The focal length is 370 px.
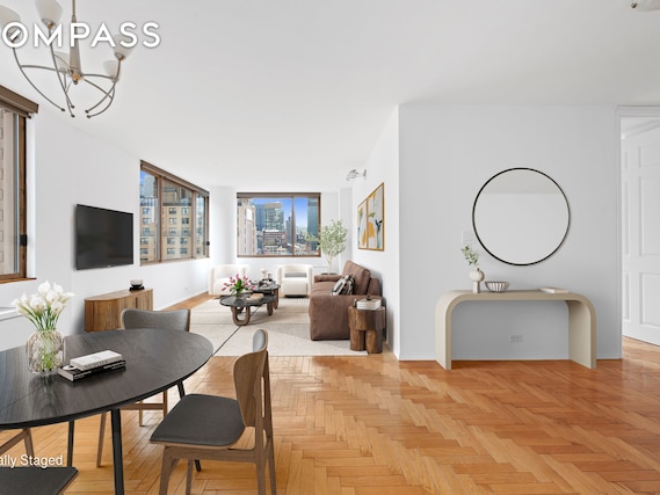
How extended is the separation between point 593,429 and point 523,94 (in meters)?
2.89

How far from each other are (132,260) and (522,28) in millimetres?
5626

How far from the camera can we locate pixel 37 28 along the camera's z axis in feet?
7.77

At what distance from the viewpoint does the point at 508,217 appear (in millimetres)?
3841

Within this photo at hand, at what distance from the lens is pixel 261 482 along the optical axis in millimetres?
1472

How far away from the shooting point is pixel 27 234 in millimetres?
3746

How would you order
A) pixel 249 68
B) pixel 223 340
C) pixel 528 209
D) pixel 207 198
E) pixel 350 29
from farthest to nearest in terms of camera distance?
pixel 207 198
pixel 223 340
pixel 528 209
pixel 249 68
pixel 350 29

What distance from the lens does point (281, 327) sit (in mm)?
5271

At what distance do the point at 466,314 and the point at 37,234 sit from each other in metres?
4.57

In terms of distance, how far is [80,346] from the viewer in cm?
182

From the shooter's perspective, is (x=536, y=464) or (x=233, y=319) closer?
(x=536, y=464)

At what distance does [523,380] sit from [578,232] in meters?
1.69

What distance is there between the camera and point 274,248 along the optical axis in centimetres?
995

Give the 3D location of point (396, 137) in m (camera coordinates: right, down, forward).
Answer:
(0.70, -1.18, 3.94)

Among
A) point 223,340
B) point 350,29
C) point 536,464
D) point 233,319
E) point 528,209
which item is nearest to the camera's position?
point 536,464

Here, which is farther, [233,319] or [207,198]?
[207,198]

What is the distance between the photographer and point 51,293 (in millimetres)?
1495

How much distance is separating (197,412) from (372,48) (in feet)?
8.50

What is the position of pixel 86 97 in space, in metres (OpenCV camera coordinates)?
(-2.32, -1.42, 3.44)

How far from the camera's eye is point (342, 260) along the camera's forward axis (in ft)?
30.7

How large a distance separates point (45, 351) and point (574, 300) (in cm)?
420

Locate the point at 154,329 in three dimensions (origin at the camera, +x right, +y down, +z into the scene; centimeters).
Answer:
(-102, 48, 212)
